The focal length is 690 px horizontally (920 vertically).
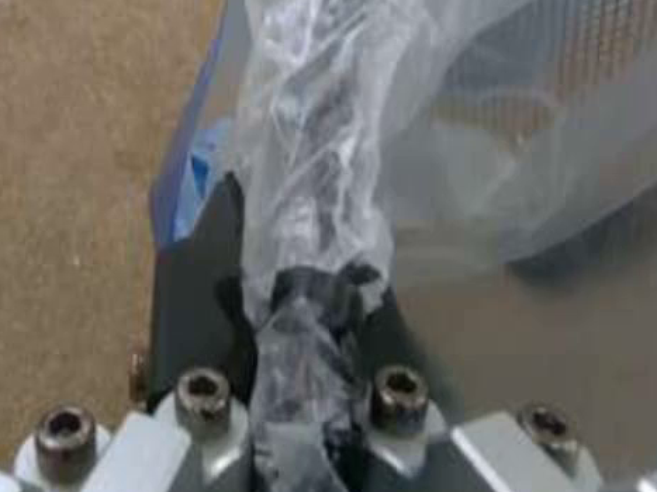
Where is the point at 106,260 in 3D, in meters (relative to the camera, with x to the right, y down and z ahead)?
(-0.145, 0.007, 0.430)

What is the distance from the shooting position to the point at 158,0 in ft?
1.81

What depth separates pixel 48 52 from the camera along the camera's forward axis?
481 mm

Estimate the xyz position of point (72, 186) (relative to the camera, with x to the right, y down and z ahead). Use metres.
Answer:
(-0.173, -0.031, 0.443)

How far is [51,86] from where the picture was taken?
0.47m

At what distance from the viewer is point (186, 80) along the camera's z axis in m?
0.53

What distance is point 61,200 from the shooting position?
0.43 m

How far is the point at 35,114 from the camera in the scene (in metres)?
0.45

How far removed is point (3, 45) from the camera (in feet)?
1.53

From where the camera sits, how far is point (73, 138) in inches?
18.10

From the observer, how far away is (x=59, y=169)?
1.455 ft
